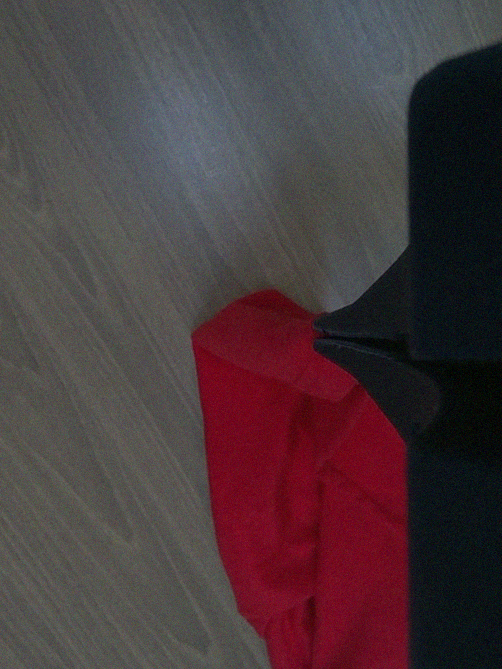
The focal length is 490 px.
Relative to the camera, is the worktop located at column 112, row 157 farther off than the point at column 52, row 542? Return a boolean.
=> false
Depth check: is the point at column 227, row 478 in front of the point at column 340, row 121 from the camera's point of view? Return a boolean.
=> false
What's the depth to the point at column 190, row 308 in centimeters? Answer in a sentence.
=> The point at column 190, row 308 sits about 29.3 centimetres away.
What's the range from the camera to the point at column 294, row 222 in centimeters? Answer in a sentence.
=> I'd estimate 27.7 centimetres.
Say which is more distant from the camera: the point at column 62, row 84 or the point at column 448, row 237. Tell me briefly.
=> Farther: the point at column 62, row 84
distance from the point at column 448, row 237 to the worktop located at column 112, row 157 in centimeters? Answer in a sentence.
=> It's about 27.1 centimetres.
